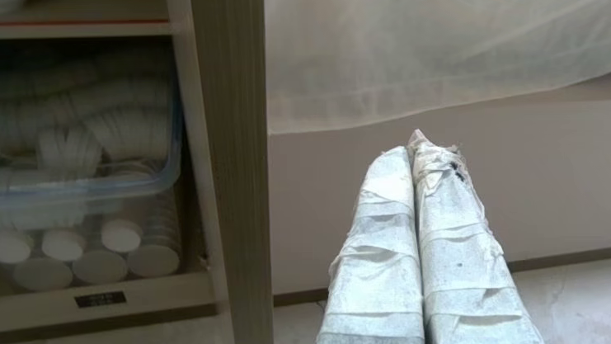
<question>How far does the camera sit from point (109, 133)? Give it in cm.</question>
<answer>Point (109, 133) sits about 84.8cm away.</answer>
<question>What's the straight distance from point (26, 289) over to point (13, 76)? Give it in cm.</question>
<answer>Somewhere around 34.6cm.</answer>
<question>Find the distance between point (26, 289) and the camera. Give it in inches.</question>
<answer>Around 34.4in.</answer>
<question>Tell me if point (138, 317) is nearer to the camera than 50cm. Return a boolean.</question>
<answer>false</answer>
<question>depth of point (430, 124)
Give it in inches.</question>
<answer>Depth: 27.9in.</answer>
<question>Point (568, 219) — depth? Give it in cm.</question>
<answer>The camera is 91.5cm from point (568, 219).</answer>
